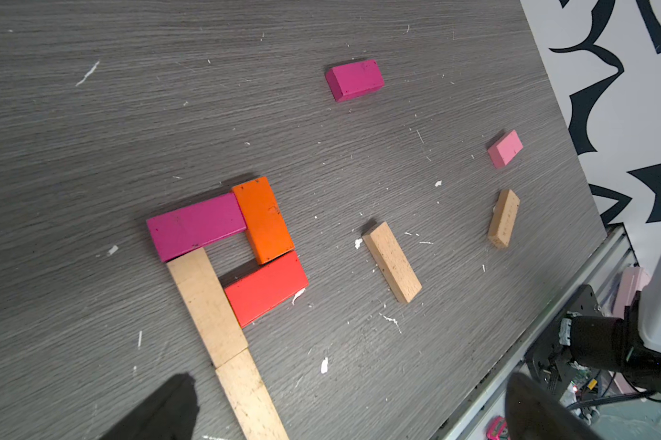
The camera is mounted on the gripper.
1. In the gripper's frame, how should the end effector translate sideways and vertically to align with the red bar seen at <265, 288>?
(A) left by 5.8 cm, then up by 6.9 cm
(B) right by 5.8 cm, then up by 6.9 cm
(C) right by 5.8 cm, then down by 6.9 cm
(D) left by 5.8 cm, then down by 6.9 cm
D
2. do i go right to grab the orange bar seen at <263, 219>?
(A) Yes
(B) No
B
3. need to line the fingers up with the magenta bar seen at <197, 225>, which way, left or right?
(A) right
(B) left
B
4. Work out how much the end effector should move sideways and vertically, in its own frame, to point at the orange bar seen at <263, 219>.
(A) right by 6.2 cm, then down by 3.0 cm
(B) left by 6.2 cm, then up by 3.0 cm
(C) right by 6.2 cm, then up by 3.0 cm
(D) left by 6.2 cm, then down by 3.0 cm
D
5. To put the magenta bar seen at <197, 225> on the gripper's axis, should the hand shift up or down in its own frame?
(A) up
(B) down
B
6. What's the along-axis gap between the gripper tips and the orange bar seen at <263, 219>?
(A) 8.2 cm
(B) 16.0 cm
B
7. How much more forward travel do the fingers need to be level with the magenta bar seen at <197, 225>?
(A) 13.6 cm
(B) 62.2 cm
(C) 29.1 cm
A
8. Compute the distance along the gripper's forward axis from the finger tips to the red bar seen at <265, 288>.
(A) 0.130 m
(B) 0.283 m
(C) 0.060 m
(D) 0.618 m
A
